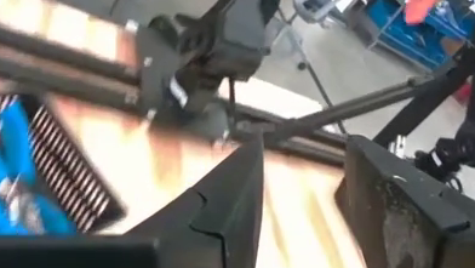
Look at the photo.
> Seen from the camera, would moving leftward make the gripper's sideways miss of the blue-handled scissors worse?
No.
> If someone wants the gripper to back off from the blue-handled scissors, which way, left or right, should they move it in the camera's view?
Right.
